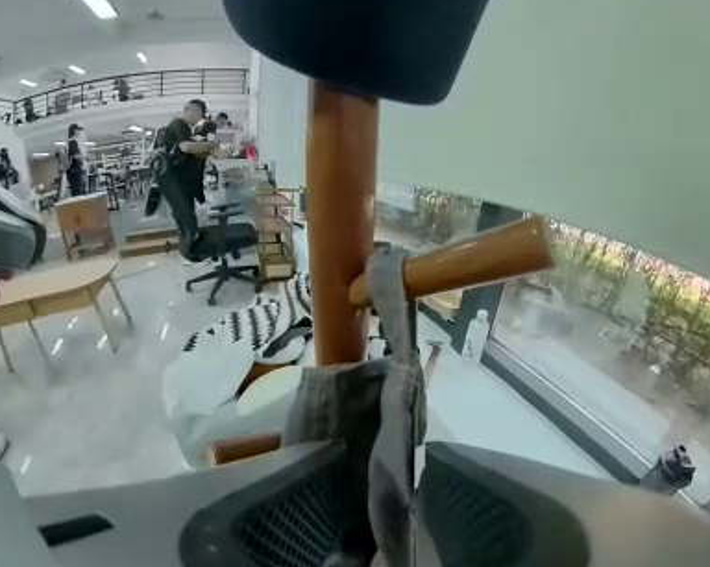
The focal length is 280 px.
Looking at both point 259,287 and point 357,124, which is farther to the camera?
point 259,287

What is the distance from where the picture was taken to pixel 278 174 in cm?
308.7

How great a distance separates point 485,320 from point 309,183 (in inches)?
32.26

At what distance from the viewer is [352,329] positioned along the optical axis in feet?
0.493

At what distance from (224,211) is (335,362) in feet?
8.519

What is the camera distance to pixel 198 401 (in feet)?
2.597

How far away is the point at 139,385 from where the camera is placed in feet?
4.586

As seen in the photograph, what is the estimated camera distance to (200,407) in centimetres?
77.7

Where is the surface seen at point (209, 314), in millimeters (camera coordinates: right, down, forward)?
(-1164, 235, 2104)

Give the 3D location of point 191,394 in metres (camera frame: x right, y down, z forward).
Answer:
(-0.548, 0.355, 0.814)

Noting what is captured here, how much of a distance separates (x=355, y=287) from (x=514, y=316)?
107.7 cm

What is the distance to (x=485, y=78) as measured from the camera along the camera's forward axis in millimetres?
668

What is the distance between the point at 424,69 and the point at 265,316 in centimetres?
105.9

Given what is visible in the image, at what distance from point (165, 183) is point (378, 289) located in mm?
2617

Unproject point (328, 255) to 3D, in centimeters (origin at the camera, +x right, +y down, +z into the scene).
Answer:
(-1.3, -1.4, 13.5)

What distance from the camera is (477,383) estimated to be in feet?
2.643

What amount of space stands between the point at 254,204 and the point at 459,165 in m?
2.424

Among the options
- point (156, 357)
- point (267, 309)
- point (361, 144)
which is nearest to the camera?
point (361, 144)

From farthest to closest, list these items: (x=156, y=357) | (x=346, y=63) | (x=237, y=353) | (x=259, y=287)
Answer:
(x=259, y=287) → (x=156, y=357) → (x=237, y=353) → (x=346, y=63)

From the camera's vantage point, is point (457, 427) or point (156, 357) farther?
point (156, 357)

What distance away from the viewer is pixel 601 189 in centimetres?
44.0

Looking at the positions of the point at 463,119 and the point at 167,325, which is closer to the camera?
the point at 463,119

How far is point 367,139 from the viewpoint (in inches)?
4.46
